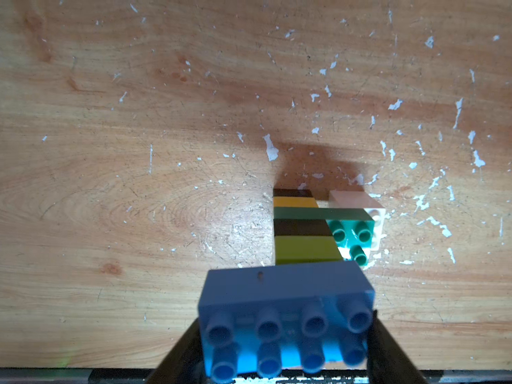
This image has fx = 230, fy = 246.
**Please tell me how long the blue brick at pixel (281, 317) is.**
5.9 centimetres.

